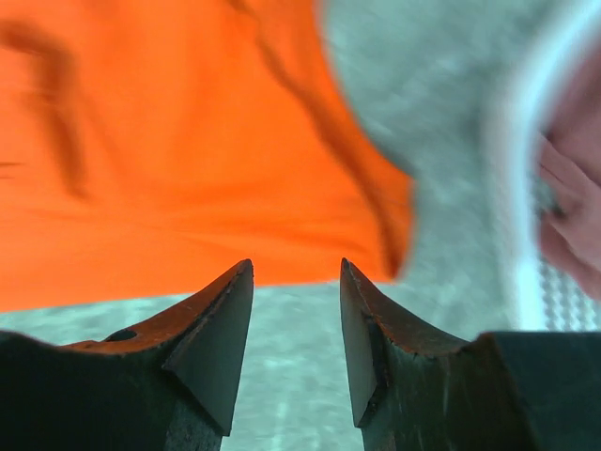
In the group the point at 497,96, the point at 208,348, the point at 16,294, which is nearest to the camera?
the point at 208,348

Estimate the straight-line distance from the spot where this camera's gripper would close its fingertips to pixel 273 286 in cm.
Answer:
12.1

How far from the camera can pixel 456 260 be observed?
25.3 cm

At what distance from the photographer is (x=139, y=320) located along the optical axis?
281 millimetres

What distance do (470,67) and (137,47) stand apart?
18.7 cm

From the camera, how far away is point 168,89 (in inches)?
8.41

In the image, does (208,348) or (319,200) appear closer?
(208,348)

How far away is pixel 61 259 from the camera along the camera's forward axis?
0.262 meters

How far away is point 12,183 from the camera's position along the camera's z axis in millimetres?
241

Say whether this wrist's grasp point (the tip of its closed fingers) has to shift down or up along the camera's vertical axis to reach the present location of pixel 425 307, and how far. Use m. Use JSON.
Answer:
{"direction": "down", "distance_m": 0.043}

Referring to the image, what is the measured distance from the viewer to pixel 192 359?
7.5 cm

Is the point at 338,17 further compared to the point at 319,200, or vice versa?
the point at 319,200

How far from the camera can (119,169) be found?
235mm

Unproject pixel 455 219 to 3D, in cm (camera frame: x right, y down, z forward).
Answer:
(9.7, -0.3, 24.1)

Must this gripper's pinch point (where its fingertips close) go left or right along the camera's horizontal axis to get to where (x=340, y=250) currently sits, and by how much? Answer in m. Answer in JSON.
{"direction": "right", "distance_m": 0.027}

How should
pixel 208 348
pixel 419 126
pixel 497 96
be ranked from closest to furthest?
pixel 208 348, pixel 497 96, pixel 419 126

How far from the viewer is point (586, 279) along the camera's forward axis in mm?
218

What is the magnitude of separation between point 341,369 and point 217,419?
0.710 feet

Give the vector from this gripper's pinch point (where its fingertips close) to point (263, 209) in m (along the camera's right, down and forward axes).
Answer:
(-0.024, -0.028, 0.091)

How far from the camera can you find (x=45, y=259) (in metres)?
0.263

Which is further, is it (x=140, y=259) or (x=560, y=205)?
(x=140, y=259)

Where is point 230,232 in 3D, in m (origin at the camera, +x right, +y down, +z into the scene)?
(-0.052, 0.006, 0.248)

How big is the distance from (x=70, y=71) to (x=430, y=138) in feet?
0.699

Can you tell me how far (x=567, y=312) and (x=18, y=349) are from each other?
305 millimetres

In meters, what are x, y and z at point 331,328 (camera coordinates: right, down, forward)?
(0.018, 0.079, 0.279)

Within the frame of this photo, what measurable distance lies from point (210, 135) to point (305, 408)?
235 mm

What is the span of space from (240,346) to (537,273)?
0.676 ft
